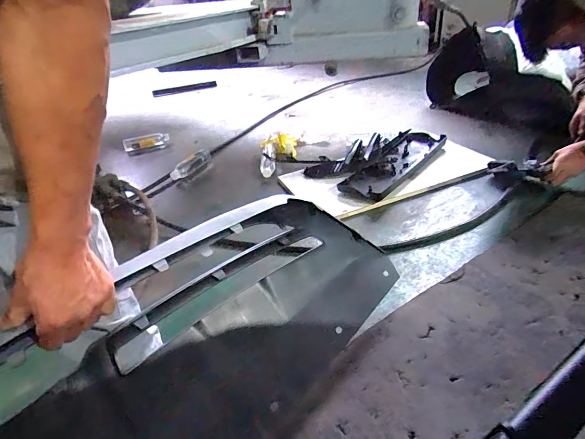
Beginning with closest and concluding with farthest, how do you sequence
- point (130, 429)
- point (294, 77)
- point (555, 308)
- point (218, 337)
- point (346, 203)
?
point (130, 429)
point (218, 337)
point (555, 308)
point (346, 203)
point (294, 77)

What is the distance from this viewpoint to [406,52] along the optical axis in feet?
4.83

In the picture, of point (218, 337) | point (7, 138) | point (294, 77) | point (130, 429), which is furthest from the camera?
point (294, 77)

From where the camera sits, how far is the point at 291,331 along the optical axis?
1.975 ft

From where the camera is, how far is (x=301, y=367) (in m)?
0.58

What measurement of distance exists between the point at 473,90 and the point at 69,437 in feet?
6.50

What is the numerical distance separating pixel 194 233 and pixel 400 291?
1.548 feet

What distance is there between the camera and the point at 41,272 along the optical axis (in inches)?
14.12

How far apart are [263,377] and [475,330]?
0.38 meters

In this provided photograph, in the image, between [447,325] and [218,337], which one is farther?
[447,325]

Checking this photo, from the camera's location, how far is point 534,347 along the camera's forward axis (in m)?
0.60

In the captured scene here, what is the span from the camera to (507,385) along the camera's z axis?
0.56 metres

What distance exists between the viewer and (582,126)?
113.9cm

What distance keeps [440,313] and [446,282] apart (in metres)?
0.09

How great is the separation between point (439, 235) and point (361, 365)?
0.45 meters

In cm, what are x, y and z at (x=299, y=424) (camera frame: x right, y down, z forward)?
(1.1, 30.2, 53.6)

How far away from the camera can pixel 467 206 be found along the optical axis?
1034mm

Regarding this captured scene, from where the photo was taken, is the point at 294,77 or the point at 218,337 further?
the point at 294,77

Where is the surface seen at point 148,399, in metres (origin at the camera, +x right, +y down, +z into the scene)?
(-0.195, 0.243, 0.493)

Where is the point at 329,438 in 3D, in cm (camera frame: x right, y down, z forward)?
(5.4, 31.7, 52.7)

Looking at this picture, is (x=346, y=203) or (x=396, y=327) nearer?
(x=396, y=327)

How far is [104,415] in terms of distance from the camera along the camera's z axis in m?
0.47

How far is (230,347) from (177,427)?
125 mm
